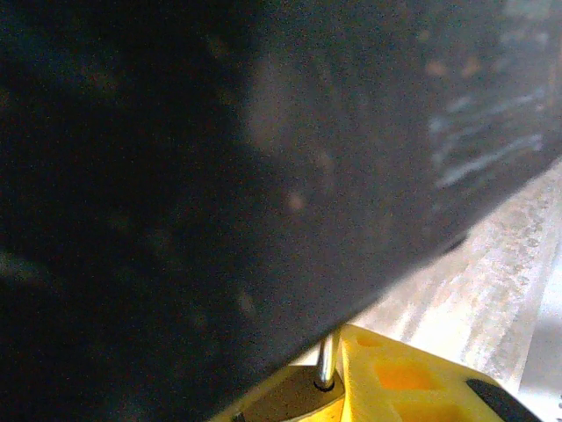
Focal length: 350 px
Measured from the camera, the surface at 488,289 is 30.4 cm away.
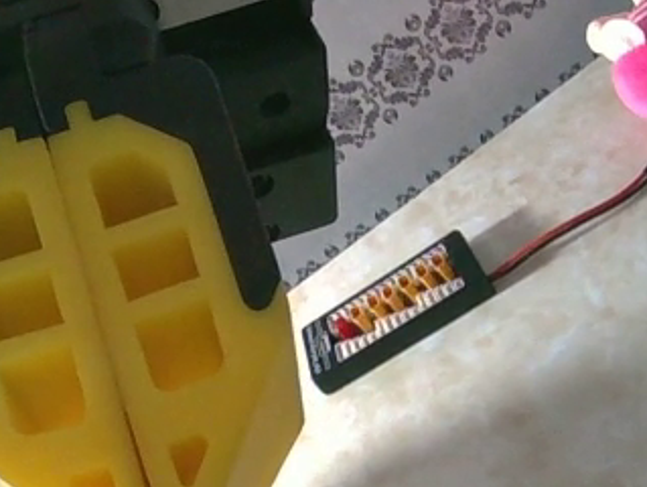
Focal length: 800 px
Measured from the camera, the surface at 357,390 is 57.6 cm away.
